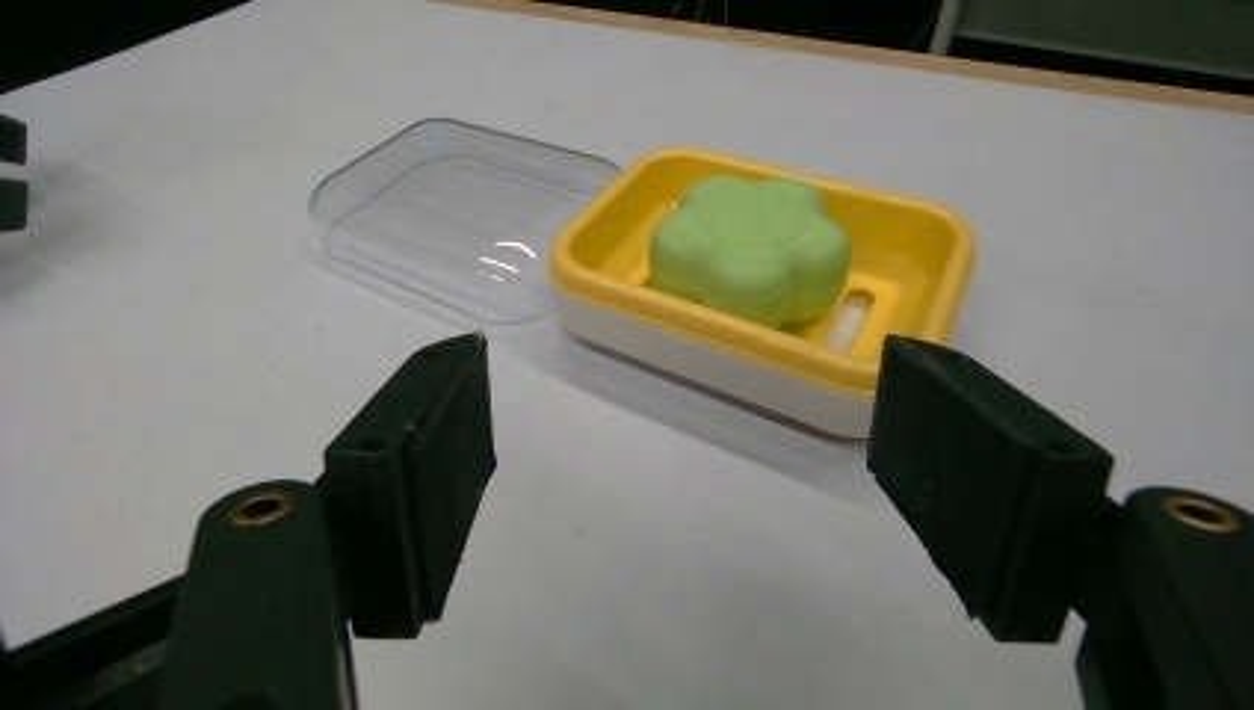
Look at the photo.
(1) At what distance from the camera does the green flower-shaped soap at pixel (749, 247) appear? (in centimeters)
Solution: 19.7 cm.
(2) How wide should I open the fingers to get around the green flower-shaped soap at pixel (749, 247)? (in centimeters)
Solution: 5.8 cm.
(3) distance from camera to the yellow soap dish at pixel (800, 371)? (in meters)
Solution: 0.183 m.
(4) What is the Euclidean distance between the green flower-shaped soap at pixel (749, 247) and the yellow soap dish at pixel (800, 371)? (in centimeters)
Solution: 4.2 cm.
